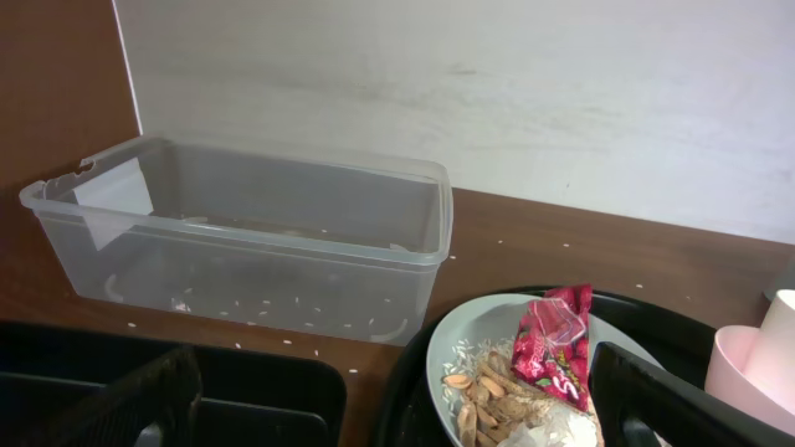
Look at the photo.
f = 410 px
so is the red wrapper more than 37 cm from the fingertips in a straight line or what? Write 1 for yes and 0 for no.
0
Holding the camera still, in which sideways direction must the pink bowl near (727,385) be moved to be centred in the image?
Left
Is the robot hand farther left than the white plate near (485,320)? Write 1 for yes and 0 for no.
1
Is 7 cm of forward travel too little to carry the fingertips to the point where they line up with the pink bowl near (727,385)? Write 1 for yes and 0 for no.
1
